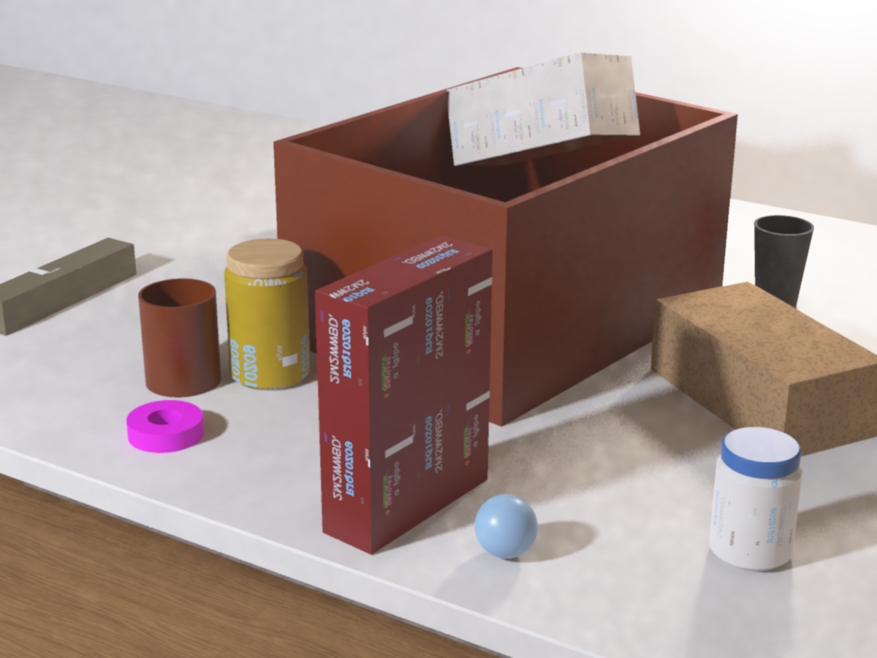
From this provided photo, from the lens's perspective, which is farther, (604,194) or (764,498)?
(604,194)

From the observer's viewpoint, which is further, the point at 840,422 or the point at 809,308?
the point at 809,308

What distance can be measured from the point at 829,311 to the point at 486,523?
0.65 m

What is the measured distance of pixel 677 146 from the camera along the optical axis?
1543 mm

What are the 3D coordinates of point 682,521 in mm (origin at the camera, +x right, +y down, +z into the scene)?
(207, 163, 1282)

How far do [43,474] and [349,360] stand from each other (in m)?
0.37

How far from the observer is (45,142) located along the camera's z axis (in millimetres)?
2249

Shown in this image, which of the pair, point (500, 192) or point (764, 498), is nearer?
point (764, 498)

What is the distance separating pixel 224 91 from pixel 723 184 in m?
1.05

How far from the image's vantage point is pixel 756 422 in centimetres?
139.9

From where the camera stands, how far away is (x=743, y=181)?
6.618 ft

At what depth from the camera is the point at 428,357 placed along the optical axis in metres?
1.22

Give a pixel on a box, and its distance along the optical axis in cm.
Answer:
[403, 390], 120.6 cm

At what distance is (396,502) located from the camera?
123.9cm

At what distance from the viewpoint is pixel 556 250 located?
142.5 centimetres

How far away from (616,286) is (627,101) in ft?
0.70

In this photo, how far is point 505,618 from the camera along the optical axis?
45.35 inches

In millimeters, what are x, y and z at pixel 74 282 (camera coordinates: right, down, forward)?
(-407, -52, 1690)
